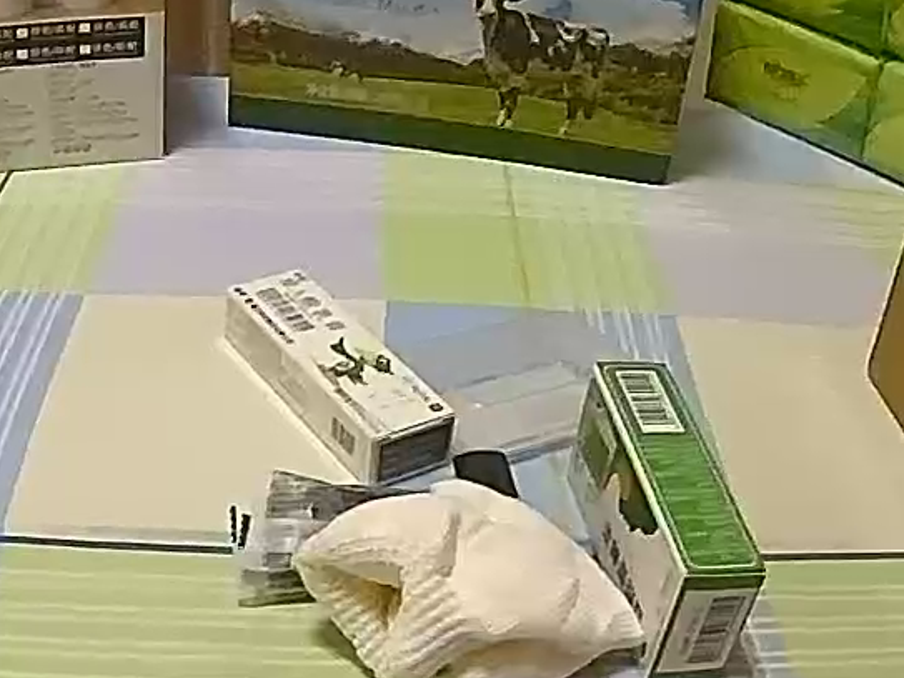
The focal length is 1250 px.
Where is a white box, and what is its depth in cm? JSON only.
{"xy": [335, 378], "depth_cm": 50.3}
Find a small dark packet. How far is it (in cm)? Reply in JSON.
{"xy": [277, 528], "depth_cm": 44.4}
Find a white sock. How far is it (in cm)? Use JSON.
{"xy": [468, 595], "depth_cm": 39.1}
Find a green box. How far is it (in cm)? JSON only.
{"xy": [668, 515], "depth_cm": 40.9}
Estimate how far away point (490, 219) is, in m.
0.67
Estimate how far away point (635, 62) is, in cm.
67.3
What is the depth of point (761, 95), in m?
0.81
